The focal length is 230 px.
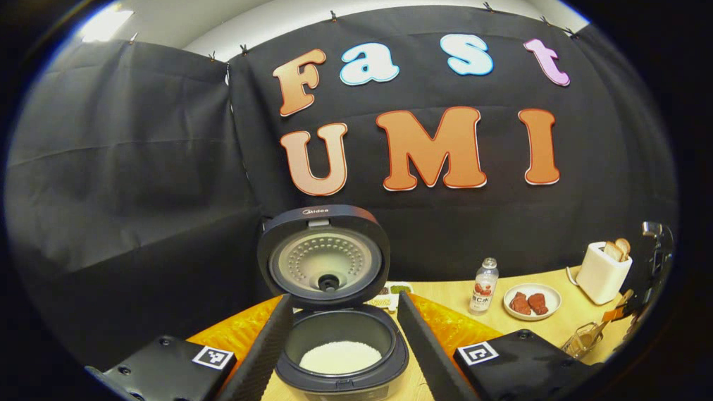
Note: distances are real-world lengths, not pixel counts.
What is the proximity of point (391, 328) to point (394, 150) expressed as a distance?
2.081ft

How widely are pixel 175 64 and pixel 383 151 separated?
1.098 m

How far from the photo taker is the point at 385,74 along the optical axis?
0.723m

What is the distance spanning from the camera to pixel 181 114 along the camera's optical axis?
680mm

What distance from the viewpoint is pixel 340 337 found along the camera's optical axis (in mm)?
423

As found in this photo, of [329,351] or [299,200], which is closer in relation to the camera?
[329,351]

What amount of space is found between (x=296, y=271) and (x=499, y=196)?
67.8cm

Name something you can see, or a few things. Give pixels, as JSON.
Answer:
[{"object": "rice cooker", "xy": [341, 376]}]

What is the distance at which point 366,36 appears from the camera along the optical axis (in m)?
0.703

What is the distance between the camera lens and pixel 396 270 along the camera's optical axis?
87.0 centimetres

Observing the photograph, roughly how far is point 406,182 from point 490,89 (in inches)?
19.72

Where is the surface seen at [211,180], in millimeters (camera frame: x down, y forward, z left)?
(-99, 818, 618)

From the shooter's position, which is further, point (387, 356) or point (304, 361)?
point (304, 361)

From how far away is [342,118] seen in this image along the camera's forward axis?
0.827 metres

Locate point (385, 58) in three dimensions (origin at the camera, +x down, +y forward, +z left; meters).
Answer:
(-0.624, 0.704, -0.128)

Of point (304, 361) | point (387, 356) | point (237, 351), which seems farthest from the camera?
point (304, 361)

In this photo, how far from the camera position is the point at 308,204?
985mm

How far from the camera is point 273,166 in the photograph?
102.4 cm
